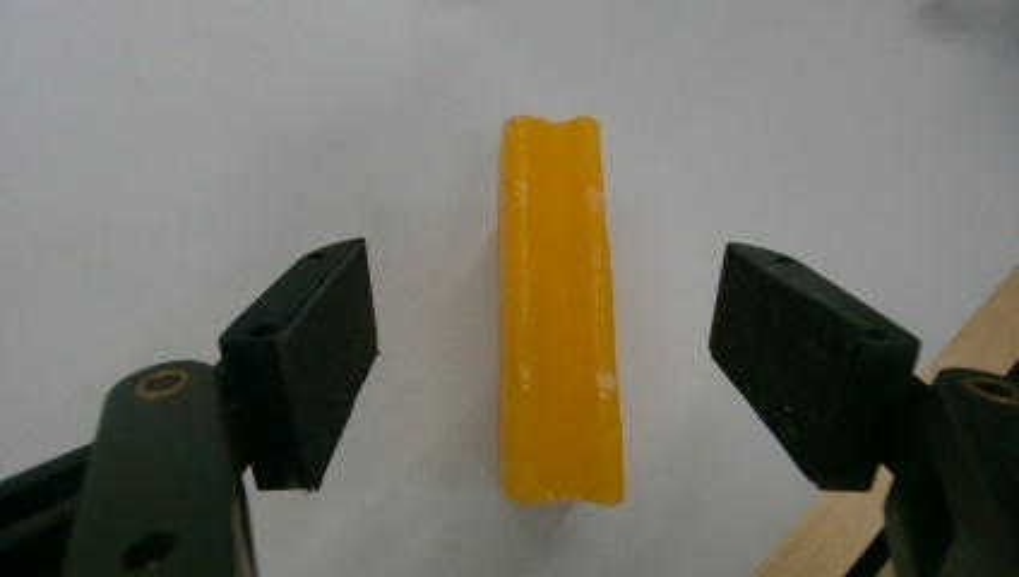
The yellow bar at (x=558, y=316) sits 0.133m from the camera.
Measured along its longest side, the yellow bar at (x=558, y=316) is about 0.103m.
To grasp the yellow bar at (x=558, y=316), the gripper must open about 0.029m.
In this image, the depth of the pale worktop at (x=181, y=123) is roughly 0.221m.
